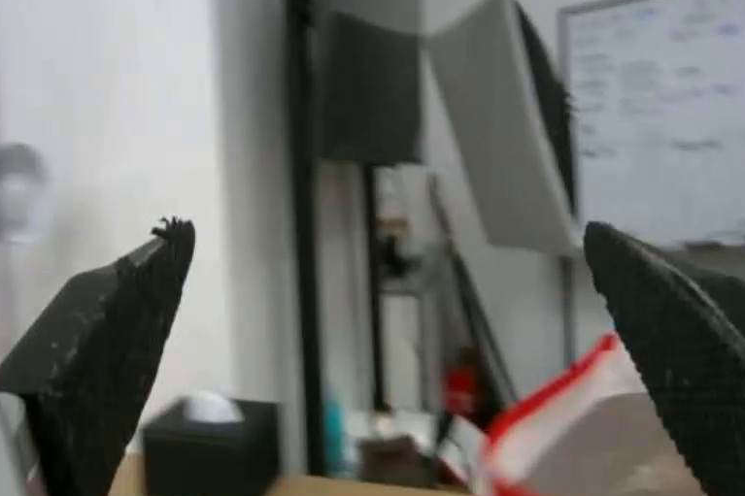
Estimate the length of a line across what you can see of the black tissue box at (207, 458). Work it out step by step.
True span: about 21.5 cm
Edge pixels: (144, 458), (279, 458)
Span in pixels = 279 - 144 = 135 px
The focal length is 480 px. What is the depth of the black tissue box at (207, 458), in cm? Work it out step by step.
Depth = focal length * true span / span in pixels = 480 * 21.5 / 135 = 76.4 cm
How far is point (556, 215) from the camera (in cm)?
169.4
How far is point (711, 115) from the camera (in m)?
2.435
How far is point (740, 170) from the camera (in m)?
2.411
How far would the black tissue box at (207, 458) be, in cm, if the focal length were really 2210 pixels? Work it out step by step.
Depth = focal length * true span / span in pixels = 2210 * 21.5 / 135 = 352.0 cm
